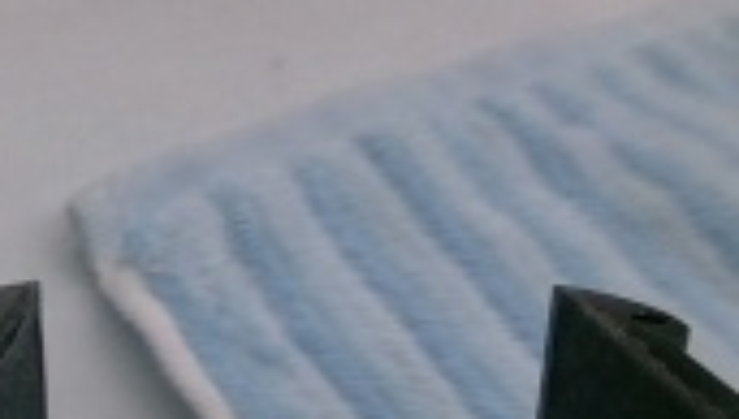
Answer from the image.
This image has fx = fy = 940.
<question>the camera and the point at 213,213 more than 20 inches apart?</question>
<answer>No.</answer>
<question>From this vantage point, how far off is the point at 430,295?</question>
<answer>7 inches.</answer>
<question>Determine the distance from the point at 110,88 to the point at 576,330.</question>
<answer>4 inches.</answer>
